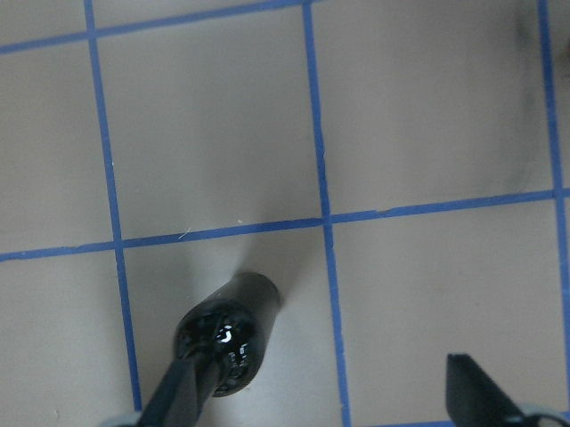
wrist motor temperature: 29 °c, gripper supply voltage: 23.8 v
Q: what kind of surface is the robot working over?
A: a pale surface with a blue grid
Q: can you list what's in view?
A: there's a dark, shiny, rounded cylinder-like object, two dark gripper fingers at the bottom, and a bit of something dark at the top right edge.
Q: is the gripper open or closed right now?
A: it's open, with the two fingers spread apart.
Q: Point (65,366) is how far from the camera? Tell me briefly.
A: It's about 48.8cm away.
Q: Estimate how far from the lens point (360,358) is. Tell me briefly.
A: The camera is 45.7cm from point (360,358).
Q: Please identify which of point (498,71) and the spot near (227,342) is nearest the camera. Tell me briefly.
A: I'd say the spot near (227,342).
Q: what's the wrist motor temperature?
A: 29 °c
